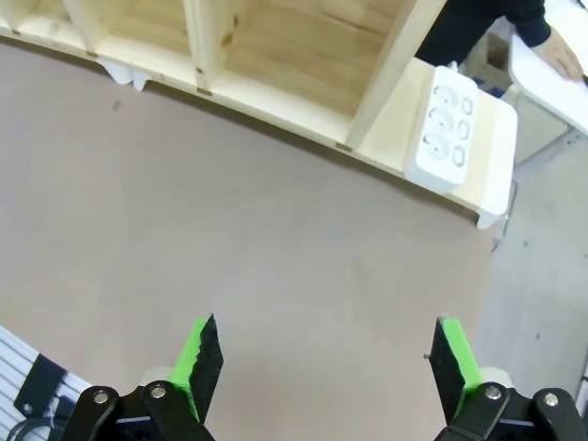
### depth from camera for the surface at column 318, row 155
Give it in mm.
536 millimetres

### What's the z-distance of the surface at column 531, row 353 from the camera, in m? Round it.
1.39 metres

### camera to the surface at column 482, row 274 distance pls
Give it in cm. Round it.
52 centimetres

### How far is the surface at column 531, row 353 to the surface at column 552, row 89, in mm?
1220 millimetres

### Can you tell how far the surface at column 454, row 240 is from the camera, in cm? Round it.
53 centimetres

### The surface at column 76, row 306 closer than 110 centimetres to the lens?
yes

